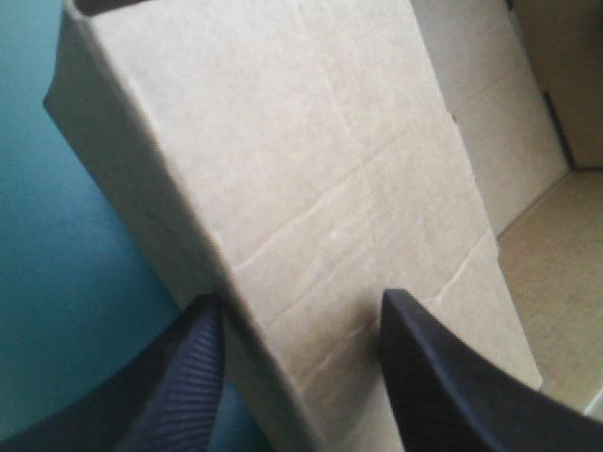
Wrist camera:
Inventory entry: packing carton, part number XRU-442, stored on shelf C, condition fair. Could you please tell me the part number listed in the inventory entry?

The part number listed is XRU-442.

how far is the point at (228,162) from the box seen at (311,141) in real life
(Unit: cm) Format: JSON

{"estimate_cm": 2.6}

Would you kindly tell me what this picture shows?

It shows a close-up of a tan cardboard box with an open flap on a dark teal surface, with two dark gripper fingers at the bottom edge.

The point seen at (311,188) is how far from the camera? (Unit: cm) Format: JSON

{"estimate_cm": 11.8}

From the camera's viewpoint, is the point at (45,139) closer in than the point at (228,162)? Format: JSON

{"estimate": false}

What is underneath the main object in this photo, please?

A dark teal surface

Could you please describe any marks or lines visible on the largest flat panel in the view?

The panel has faint crease lines running across it.

